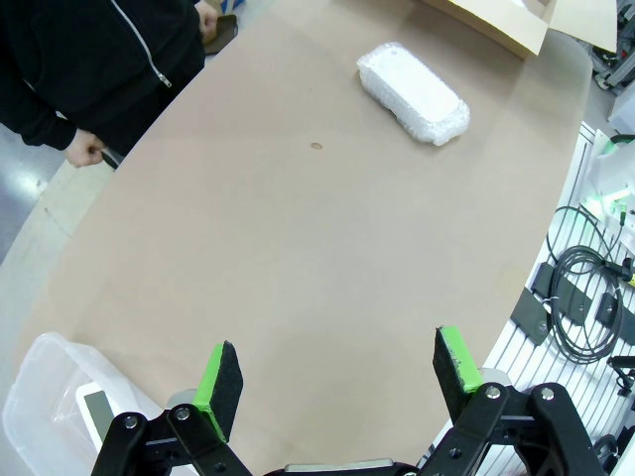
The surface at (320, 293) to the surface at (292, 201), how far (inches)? 5 inches.
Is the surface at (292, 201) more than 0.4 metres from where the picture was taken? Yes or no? Yes.
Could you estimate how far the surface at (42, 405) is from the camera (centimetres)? 38 centimetres.
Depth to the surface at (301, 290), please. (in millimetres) 452 millimetres.
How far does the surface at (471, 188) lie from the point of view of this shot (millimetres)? 479 millimetres.
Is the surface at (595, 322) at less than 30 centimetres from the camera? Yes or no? No.
